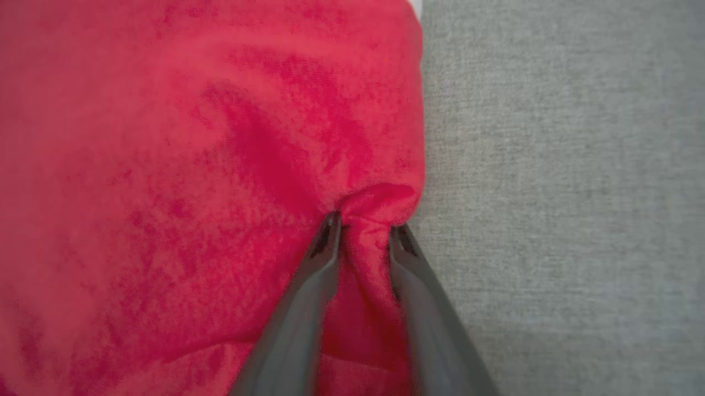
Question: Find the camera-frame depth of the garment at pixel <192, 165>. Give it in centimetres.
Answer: 10.7cm

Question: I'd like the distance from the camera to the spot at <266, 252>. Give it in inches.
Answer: 3.9in

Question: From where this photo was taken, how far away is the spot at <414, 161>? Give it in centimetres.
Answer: 9.1cm

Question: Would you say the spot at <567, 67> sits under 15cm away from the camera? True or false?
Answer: true

